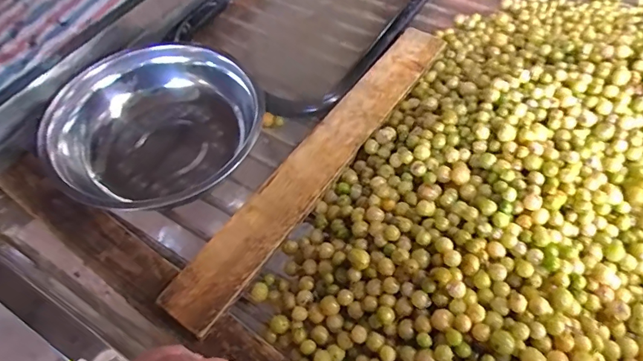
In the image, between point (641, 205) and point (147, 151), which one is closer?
point (641, 205)

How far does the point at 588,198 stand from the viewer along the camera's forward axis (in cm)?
41.1

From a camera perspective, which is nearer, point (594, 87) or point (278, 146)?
point (594, 87)

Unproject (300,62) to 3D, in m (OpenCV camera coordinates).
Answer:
(-0.037, -0.203, 0.741)

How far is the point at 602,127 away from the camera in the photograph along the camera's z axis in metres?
0.457

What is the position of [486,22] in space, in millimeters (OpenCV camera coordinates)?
(254, -243, 663)

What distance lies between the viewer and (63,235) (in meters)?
0.498

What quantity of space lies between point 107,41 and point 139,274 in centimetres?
38.4

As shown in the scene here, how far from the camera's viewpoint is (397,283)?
383mm

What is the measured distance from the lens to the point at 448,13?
0.708m

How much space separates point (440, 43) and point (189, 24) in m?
0.385

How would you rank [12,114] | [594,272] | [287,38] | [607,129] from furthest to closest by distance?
[287,38] → [12,114] → [607,129] → [594,272]

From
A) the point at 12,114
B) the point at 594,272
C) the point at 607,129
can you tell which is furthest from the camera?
the point at 12,114

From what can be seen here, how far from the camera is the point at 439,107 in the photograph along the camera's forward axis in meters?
0.516

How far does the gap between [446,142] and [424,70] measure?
6.74 inches

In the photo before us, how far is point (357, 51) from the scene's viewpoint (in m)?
0.779

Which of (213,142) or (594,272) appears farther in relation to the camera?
(213,142)

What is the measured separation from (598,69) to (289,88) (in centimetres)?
44.8

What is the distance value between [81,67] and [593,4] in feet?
2.527

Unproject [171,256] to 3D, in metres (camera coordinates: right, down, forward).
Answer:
(-0.168, 0.085, 0.482)

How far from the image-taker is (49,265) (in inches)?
19.17

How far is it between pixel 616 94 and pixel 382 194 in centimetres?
28.2

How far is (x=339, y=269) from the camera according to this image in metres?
0.414
